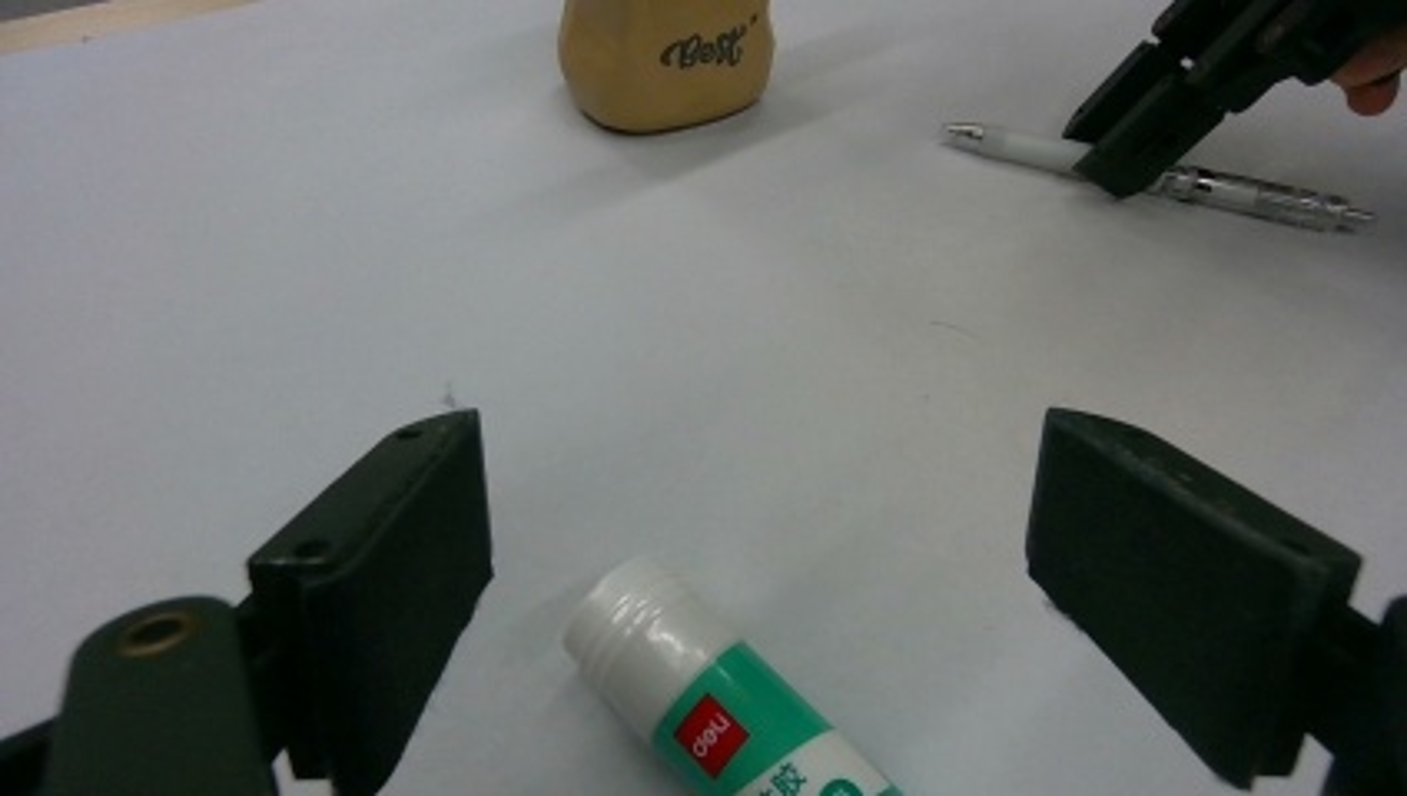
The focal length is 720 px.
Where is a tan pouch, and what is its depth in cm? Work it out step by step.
Location: (665, 58)
Opposite edges: (562, 66), (768, 66)
Size in pixels = 768 − 562 = 206 px
Actual size ≈ 7.9 cm
Distance from the camera = focal length × actual size / size in pixels = 720 × 7.9 / 206 = 27.6 cm
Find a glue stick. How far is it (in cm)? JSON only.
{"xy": [701, 698], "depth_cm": 12.5}
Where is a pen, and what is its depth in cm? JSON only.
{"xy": [1189, 184], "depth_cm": 26.1}
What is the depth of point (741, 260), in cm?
23.7
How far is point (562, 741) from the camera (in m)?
0.143
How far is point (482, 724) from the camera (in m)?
0.144
